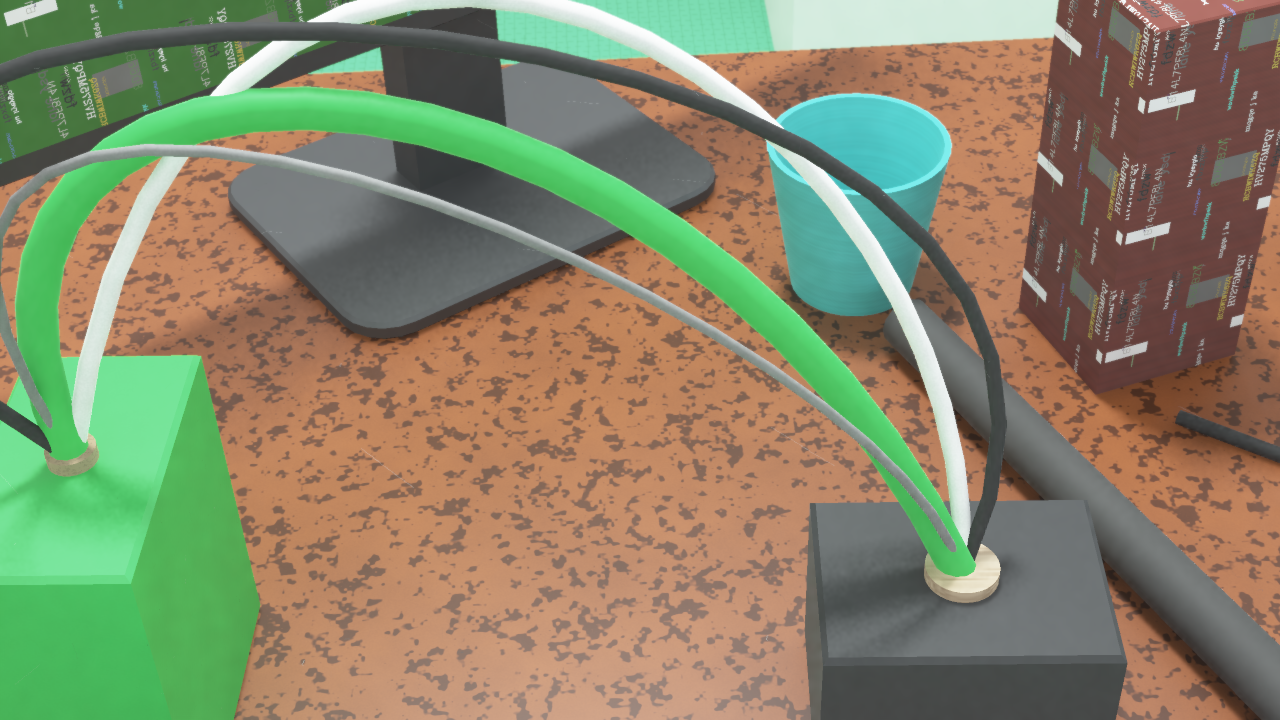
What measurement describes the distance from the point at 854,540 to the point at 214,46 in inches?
14.86

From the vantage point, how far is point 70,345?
88.6cm

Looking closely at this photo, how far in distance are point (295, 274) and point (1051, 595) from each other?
0.44 m

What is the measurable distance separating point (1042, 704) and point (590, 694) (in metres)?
0.18

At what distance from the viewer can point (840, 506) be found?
2.231 feet

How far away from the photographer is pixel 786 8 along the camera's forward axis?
249.4 cm

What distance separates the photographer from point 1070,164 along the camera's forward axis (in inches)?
31.64

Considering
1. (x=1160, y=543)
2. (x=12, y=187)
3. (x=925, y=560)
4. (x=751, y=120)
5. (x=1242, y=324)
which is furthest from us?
(x=12, y=187)

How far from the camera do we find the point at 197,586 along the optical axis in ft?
2.15

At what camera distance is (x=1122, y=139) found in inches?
29.86

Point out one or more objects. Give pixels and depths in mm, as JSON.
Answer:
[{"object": "cup", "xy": [884, 158], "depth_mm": 899}]

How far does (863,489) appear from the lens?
793mm

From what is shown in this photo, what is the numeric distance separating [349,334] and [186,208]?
148mm

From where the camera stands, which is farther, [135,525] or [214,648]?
[214,648]

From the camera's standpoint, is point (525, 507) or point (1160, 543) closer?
point (1160, 543)

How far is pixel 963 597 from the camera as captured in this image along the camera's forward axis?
2.099 feet

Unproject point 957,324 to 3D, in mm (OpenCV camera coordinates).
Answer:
(152, -17, 878)

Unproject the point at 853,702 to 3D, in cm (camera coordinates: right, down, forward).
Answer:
(7.4, 11.9, 63.6)
